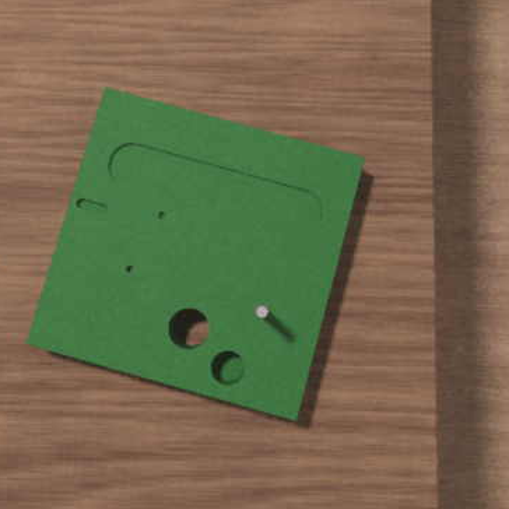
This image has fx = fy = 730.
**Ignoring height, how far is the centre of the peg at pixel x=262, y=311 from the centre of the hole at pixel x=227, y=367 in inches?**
About 2.0 inches.

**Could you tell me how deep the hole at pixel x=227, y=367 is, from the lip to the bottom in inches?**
About 1.0 inches.

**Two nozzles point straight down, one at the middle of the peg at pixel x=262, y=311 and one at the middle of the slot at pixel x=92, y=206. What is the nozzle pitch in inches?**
About 5.9 inches.

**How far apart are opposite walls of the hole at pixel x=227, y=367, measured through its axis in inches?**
About 1.0 inches.

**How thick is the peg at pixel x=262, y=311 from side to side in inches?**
About 0.3 inches.

